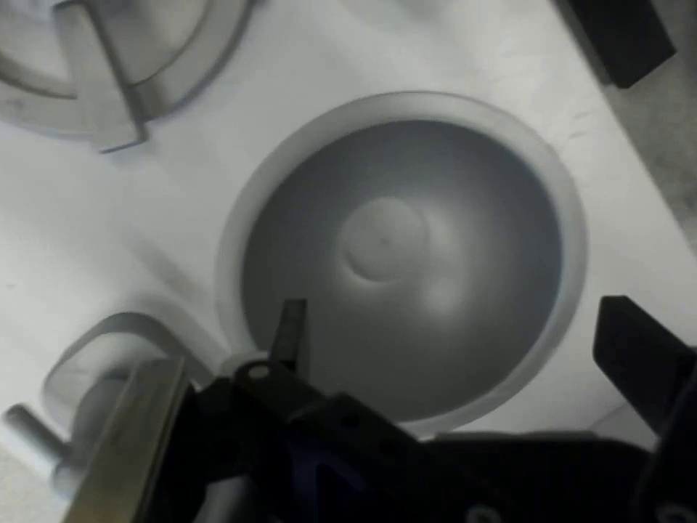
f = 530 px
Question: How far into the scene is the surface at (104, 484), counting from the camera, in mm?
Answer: Approximately 87mm.

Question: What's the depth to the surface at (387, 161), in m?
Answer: Approximately 0.227m.

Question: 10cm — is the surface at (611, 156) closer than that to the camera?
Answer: Nope.

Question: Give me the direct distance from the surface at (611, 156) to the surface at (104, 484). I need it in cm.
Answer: Approximately 22.3cm.

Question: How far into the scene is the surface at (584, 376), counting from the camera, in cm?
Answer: Approximately 25.8cm.

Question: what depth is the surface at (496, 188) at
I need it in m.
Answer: Approximately 0.232m.

